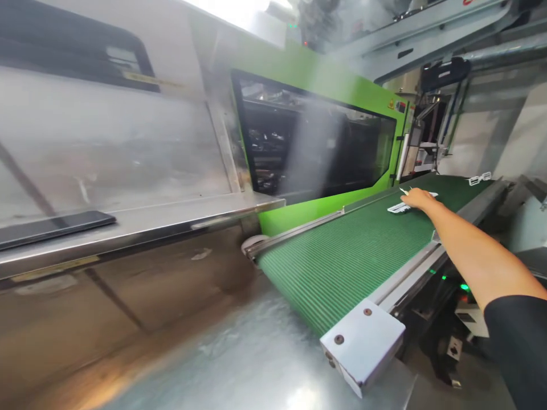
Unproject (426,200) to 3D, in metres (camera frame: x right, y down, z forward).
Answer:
(0.376, -0.015, 0.363)

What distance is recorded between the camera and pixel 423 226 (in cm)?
43.2

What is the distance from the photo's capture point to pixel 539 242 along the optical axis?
0.931 ft

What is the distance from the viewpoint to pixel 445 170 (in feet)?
7.114

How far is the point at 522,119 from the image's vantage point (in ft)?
4.121

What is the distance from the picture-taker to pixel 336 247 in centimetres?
43.8

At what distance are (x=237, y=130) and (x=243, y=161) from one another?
0.305ft

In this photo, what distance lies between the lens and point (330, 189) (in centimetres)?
110.9

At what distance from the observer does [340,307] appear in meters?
0.286

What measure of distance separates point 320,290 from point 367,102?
0.962 meters

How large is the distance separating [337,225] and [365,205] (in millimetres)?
183

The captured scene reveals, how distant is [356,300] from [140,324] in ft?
1.821

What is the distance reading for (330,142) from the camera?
37.96 inches

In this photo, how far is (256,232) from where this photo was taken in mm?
629

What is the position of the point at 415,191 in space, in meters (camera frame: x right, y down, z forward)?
(0.395, -0.052, 0.421)

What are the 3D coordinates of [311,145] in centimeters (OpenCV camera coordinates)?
(20.7, -44.9, 102.0)
